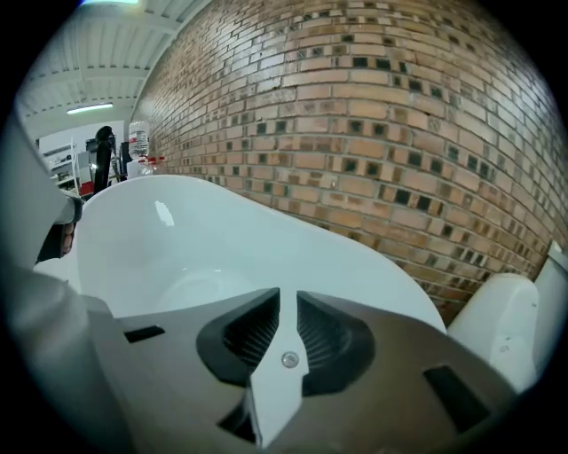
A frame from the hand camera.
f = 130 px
1. Tell me the distance from the viewpoint to pixel (x=406, y=221).
Options: 13.4 inches | 26.6 inches | 6.7 inches | 52.9 inches
13.4 inches
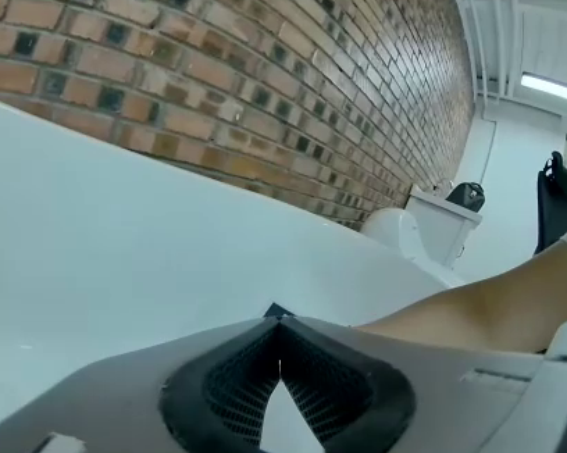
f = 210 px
2. Tell me the distance from the viewpoint to the toilet at (x=388, y=225).
Options: 31.7 inches | 22.0 inches
31.7 inches
